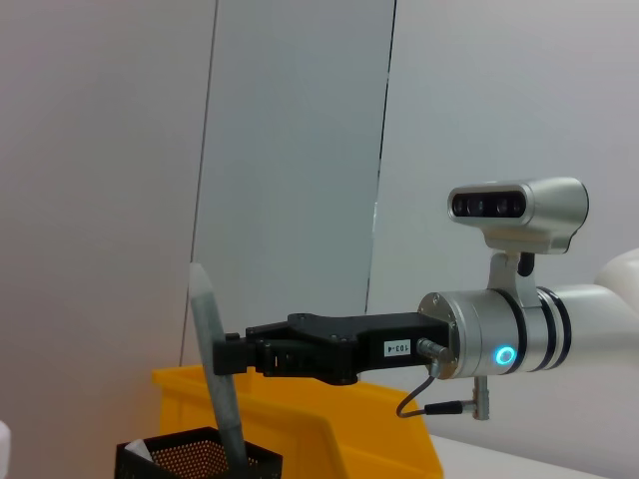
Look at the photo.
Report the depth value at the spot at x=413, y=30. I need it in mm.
957 millimeters

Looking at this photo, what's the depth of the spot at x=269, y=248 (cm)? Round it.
73 centimeters

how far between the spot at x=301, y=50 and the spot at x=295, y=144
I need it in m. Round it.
0.12 meters

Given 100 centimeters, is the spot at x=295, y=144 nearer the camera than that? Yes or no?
yes

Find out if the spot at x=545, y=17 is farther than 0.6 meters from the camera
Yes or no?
yes

